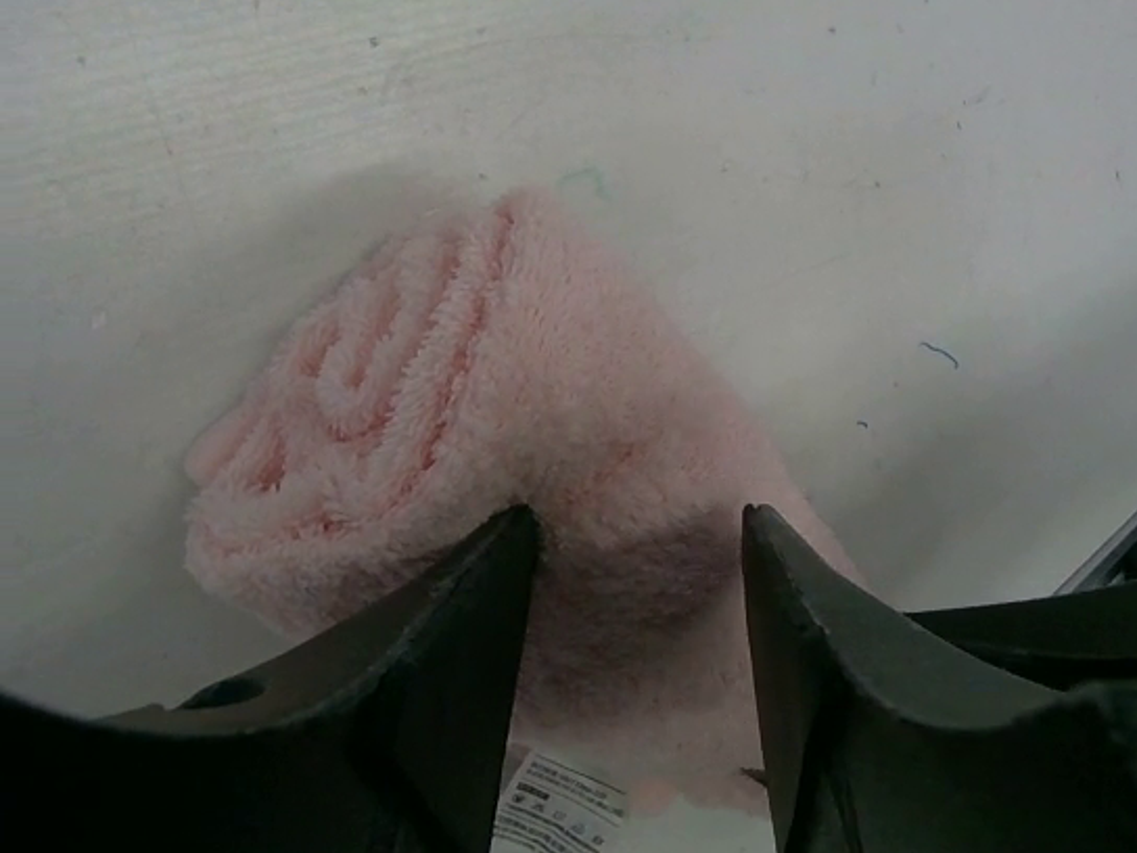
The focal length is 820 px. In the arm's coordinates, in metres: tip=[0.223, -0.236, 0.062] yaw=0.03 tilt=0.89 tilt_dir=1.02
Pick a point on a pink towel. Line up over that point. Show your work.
Pink towel: pixel (490, 369)
Where the gripper would land: (637, 515)
Error right in the image ~ -0.025 m
Error up in the image ~ 0.028 m
Image right, in the arm's axes = (cos(yaw), sin(yaw)) = (cos(0.03), sin(0.03)) = (1.000, 0.030)
Image up, in the arm's axes = (-sin(yaw), cos(yaw)) = (-0.030, 1.000)
Move = error right * image right + error up * image up = -0.025 * (1.000, 0.030) + 0.028 * (-0.030, 1.000) = (-0.026, 0.027) m
Goal = tip + move = (0.223, -0.236) + (-0.026, 0.027) = (0.197, -0.209) m
Length of the move = sqrt((-0.026)**2 + 0.027**2) = 0.037 m
Lined up before moving (within 0.02 m)? 0.037 >= 0.02, so no
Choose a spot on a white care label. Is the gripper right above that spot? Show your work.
White care label: pixel (565, 814)
Where the gripper would land: (637, 515)
Error right in the image ~ 0.006 m, after correcting for the viewing angle (in raw pixels, the point is left of the landing spot)
Error up in the image ~ -0.088 m
Image right, in the arm's axes = (cos(yaw), sin(yaw)) = (cos(0.03), sin(0.03)) = (1.000, 0.030)
Image up, in the arm's axes = (-sin(yaw), cos(yaw)) = (-0.030, 1.000)
Move = error right * image right + error up * image up = 0.006 * (1.000, 0.030) + (-0.088) * (-0.030, 1.000) = (0.009, -0.088) m
Goal = tip + move = (0.223, -0.236) + (0.009, -0.088) = (0.232, -0.324) m
Length of the move = sqrt(0.009**2 + (-0.088)**2) = 0.088 m
Lined up (within 0.02 m)? 0.088 >= 0.02, so no
